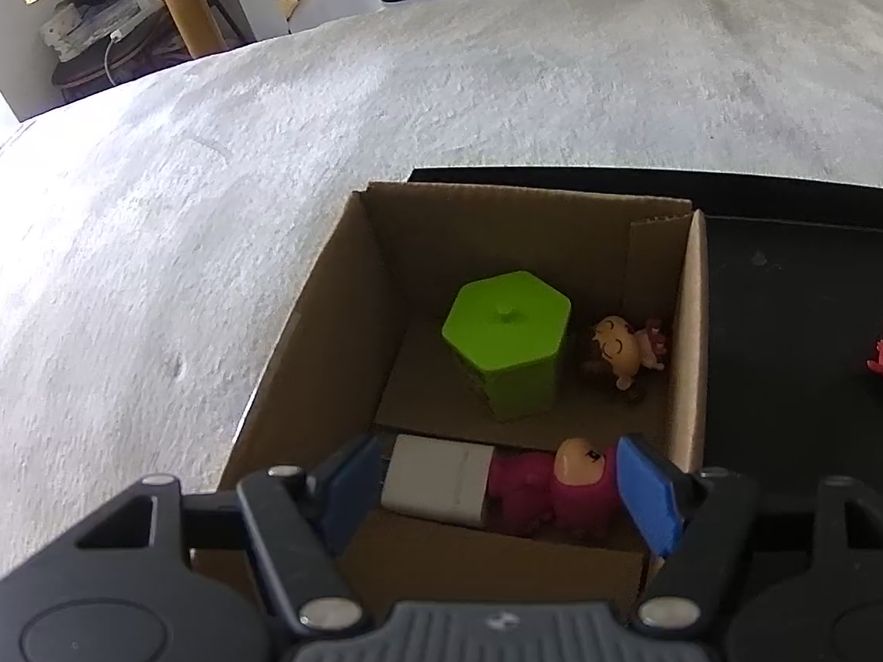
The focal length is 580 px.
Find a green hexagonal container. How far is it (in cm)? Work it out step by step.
Position in the image: (509, 341)
Edges: (490, 408), (515, 271)
Span in the image = √((515 - 490)² + (408 - 271)²) = 139 px
True span ≈ 6.3 cm
Distance from the camera = focal length × true span / span in the image = 580 × 6.3 / 139 = 26.3 cm
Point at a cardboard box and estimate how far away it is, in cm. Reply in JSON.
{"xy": [322, 318], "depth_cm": 23.6}
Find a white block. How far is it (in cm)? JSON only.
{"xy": [439, 480], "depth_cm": 24.5}
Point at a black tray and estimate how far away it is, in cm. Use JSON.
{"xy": [858, 287], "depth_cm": 29.2}
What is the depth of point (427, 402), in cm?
28.4
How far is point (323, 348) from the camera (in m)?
0.237
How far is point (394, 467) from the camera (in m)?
0.251
